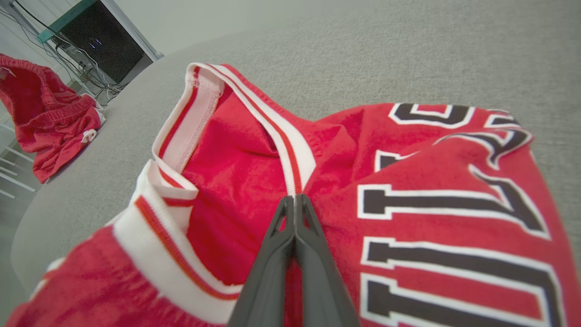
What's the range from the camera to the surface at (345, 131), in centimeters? 11.7 cm
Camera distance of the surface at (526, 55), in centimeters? 13.3 cm
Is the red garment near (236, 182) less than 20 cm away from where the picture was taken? yes
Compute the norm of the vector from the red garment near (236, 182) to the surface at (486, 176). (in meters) 0.119 m
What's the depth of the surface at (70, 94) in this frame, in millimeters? 340 mm
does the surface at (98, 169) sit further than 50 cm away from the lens no
